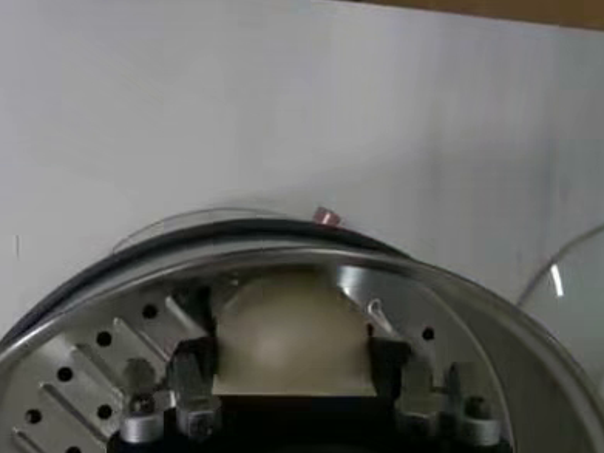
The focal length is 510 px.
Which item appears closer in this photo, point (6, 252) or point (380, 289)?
point (380, 289)

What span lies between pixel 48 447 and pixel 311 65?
0.296 meters

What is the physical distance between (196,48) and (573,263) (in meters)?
0.358

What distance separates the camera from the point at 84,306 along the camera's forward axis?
0.520ft

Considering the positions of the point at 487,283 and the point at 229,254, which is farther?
the point at 487,283

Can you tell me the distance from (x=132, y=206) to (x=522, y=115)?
1.048 feet

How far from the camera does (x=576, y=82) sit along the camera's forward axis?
1.432ft

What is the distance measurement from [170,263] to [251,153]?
0.213 metres

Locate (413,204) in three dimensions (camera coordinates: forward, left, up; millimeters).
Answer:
(406, -87, 17)

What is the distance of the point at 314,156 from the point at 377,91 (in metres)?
0.071

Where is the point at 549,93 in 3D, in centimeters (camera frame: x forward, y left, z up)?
(43.1, -20.3, 11.0)

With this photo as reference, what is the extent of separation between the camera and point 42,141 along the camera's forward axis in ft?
1.090

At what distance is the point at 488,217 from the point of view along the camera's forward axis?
0.426 metres

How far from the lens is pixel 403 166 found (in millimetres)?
402

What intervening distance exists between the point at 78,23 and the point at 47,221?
0.447 ft

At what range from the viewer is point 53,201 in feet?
1.108

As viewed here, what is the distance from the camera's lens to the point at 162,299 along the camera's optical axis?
219 mm

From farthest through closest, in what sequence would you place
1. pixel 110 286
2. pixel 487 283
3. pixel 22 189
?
1. pixel 487 283
2. pixel 22 189
3. pixel 110 286

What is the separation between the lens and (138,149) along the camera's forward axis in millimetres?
350

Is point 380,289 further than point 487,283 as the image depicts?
No

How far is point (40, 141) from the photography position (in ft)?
1.089

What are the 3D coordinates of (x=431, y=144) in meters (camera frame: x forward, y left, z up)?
(0.408, -0.102, 0.065)

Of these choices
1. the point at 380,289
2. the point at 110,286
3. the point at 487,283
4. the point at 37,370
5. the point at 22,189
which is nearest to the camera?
the point at 110,286
